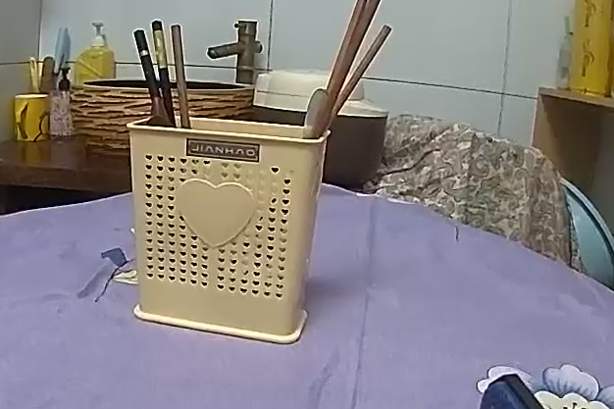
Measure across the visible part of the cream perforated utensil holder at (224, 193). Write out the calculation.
Real size ≈ 13.2 cm
Edge pixels: (134, 220), (312, 236)
Size in pixels = √((312 − 134)² + (236 − 220)²) = 179 px
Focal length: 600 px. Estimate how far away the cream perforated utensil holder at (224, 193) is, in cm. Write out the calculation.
Distance from the camera = focal length × real size / size in pixels = 600 × 13.2 / 179 = 44.2 cm
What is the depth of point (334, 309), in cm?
50.5
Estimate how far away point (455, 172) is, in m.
0.961
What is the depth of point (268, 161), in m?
0.409
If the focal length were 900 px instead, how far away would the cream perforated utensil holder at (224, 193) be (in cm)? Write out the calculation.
Distance from the camera = focal length × real size / size in pixels = 900 × 13.2 / 179 = 66.4 cm
